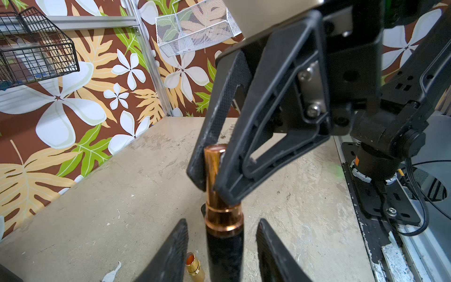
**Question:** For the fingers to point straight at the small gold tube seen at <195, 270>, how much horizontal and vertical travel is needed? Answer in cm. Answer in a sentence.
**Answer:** Pointing the fingers straight at the small gold tube seen at <195, 270> calls for a shift of 4.0 cm left and 16.2 cm down.

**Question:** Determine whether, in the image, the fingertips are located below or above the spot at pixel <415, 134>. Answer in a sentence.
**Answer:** The fingertips appear below the spot at pixel <415, 134> in the image.

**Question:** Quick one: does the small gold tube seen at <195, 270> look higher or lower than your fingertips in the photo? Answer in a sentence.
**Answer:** In the photo, the small gold tube seen at <195, 270> appears lower than the fingertips.

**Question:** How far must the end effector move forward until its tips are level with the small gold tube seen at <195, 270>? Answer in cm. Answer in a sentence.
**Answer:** The approach-axis offset between the TCP and the small gold tube seen at <195, 270> is 5.5 cm.

